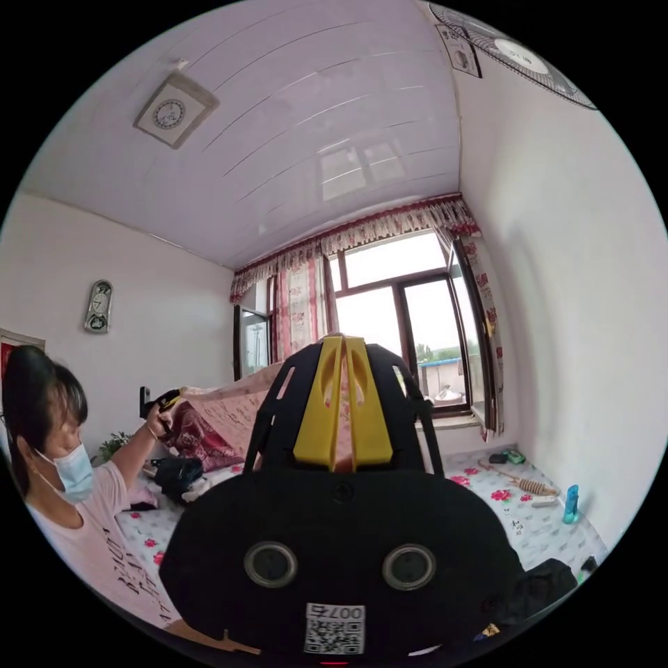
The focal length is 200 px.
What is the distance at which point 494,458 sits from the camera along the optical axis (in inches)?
45.53

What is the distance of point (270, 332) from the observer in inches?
99.57

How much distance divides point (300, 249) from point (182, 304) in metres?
1.641

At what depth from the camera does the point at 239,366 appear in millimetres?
2037

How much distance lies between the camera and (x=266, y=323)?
2569 mm

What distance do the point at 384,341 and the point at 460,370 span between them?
0.874m

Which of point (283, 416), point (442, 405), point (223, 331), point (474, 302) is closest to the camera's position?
point (283, 416)

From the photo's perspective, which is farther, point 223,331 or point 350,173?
point 223,331

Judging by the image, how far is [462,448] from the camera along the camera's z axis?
4.658 feet

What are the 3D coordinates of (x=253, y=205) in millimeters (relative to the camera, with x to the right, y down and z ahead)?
(-851, -1405, 1641)

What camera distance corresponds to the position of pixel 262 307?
8.492 ft

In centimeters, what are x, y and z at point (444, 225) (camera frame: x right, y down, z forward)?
(116.3, -123.4, 169.1)

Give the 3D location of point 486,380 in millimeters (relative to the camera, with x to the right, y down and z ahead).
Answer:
(1107, 284, 1166)

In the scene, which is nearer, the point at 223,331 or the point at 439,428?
the point at 439,428

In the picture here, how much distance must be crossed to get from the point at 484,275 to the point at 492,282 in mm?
101

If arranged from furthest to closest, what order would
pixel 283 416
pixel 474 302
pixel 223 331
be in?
pixel 223 331, pixel 474 302, pixel 283 416

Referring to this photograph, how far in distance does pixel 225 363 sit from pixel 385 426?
2.758m

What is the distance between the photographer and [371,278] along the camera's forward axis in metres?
2.186

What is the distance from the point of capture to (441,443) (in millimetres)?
1510

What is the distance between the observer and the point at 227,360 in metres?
2.397

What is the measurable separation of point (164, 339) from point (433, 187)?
3.412 m

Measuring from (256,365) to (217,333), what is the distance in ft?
2.332
